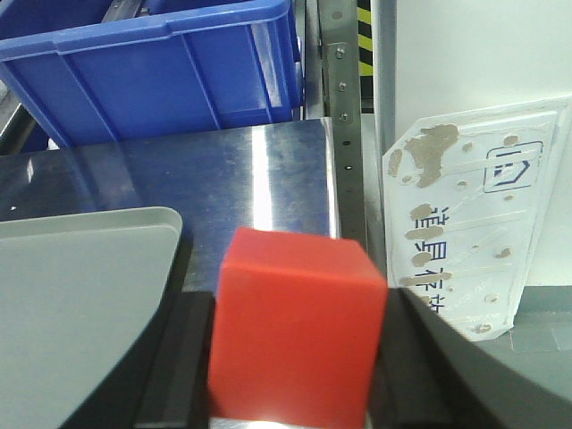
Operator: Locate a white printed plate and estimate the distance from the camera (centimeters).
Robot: (465, 205), 86.6 cm
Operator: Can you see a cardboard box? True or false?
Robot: False.
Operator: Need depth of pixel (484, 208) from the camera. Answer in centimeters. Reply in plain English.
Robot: Close to 87.3 cm.
